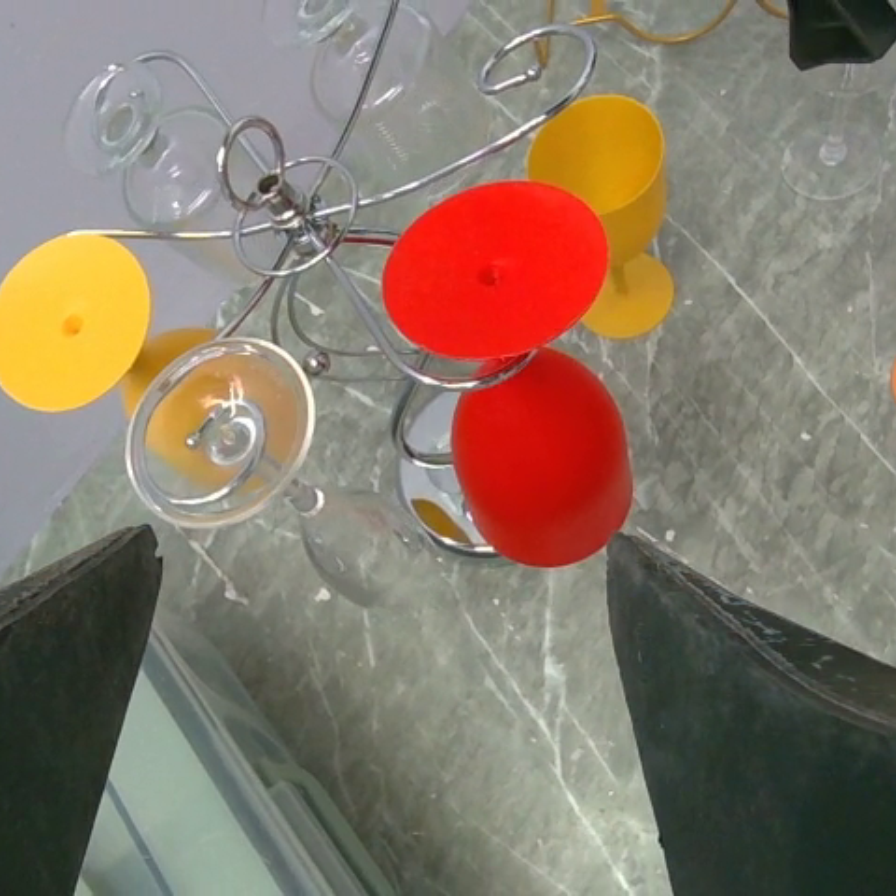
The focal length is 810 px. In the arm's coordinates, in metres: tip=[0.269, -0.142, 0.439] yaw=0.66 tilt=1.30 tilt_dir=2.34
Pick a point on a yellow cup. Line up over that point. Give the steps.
Yellow cup: pixel (596, 154)
Where the gripper would land: (623, 722)
Offset right in the image ≈ 0.027 m (measured parallel to the ground, though from here the point appears left of the landing spot)
Offset up in the image ≈ 0.336 m
Image right, in the arm's axes = (cos(yaw), sin(yaw)) = (cos(0.66), sin(0.66)) = (0.790, 0.613)
Image up, in the arm's axes = (-sin(yaw), cos(yaw)) = (-0.613, 0.790)
Move = offset right × image right + offset up × image up = 0.027 × (0.790, 0.613) + 0.336 × (-0.613, 0.790) = (-0.185, 0.282) m
Goal = tip + move = (0.269, -0.142) + (-0.185, 0.282) = (0.084, 0.140) m
Distance to move = √((-0.185)² + 0.282²) = 0.337 m
Lined up before moving (within 0.02 m)? 0.337 ≥ 0.02, so no
